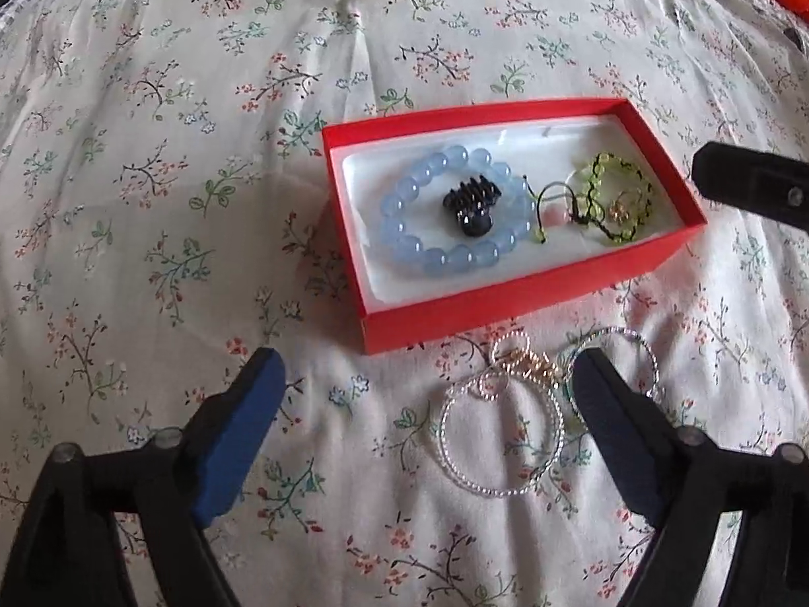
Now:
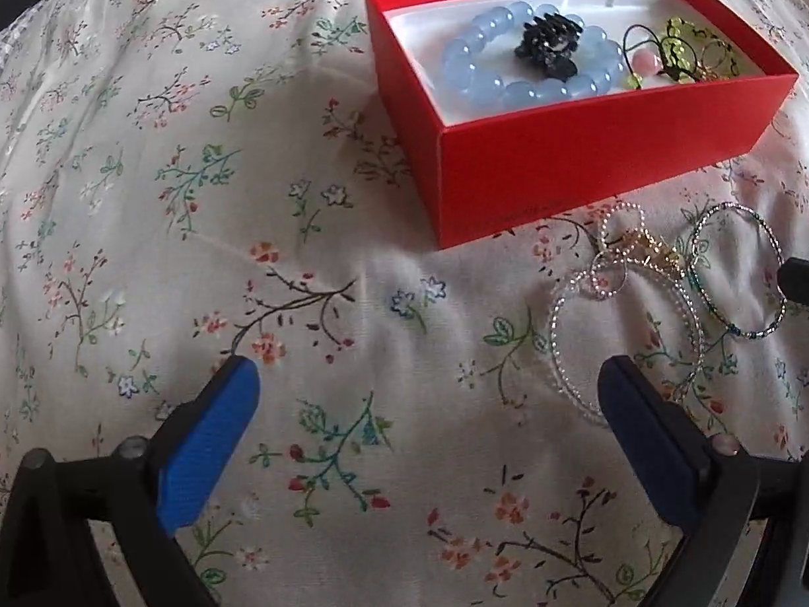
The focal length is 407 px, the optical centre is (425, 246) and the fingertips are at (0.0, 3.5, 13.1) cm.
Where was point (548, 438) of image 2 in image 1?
[430, 496]
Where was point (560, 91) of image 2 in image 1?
[467, 257]
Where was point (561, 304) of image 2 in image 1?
[453, 403]
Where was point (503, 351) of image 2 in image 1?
[406, 432]
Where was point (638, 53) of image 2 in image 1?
[550, 207]
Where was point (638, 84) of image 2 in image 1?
[544, 237]
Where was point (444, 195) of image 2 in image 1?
[367, 336]
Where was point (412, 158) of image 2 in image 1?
[350, 282]
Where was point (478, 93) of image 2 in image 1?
[403, 253]
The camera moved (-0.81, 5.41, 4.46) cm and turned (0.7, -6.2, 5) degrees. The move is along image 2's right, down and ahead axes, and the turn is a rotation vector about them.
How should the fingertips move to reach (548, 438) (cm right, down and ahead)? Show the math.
Same point in image 1: (430, 496)
Lens distortion: too large to triangulate
Depth ~ 11.0 cm
Right of the camera ~ 3.7 cm
Down from the camera ~ 5.9 cm
Offset = (right, down, depth) - fingertips = (3.7, 5.9, 11.0) - (0.0, 3.5, 13.1) = (3.7, 2.4, -2.1) cm
Between the fingers? maybe
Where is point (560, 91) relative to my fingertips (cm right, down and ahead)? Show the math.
Same point in image 1: (467, 257)
Lens distortion: too large to triangulate
Depth ~ 11.9 cm
Right of the camera ~ 4.3 cm
Down from the camera ~ -5.0 cm
Offset = (right, down, depth) - fingertips = (4.3, -5.0, 11.9) - (0.0, 3.5, 13.1) = (4.3, -8.5, -1.2) cm
Between the fingers? no
